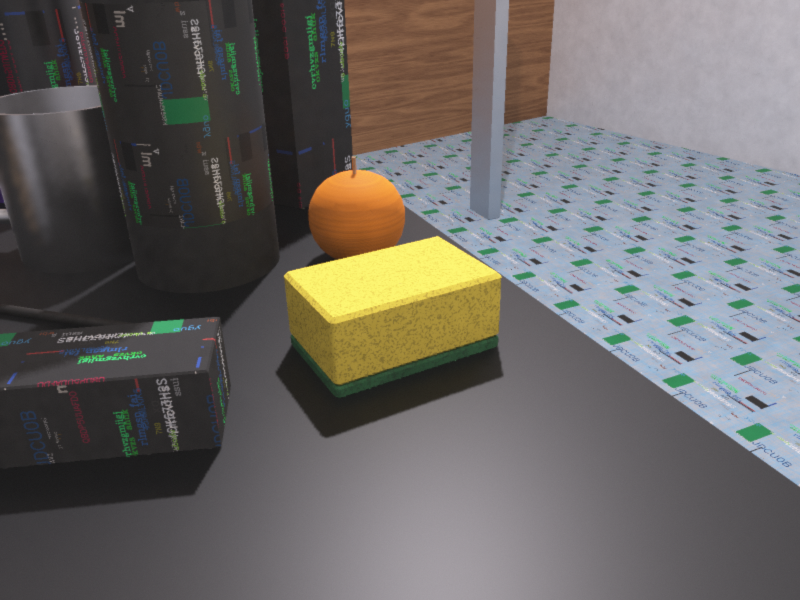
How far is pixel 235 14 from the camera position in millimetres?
363

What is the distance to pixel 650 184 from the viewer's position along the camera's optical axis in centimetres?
321.5

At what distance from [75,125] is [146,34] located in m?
0.090

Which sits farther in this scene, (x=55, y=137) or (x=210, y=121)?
(x=55, y=137)

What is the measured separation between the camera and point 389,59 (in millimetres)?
3679

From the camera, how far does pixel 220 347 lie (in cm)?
29.9

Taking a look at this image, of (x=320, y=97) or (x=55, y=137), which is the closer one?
(x=55, y=137)

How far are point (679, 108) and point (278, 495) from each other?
3911 mm

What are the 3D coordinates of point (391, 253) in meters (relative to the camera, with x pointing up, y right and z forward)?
(0.023, -0.004, 0.352)

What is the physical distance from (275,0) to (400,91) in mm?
3450

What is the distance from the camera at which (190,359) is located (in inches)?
10.73

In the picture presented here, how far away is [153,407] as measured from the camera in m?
0.269

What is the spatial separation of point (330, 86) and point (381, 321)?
28.2 centimetres

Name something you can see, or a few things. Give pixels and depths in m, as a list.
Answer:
- sponge (391,313): 0.305 m

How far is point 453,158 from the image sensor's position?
366.9cm

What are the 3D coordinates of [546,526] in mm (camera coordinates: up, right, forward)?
(-77, 50, 241)

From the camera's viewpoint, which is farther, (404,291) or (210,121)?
(210,121)

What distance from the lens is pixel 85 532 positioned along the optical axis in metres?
0.243
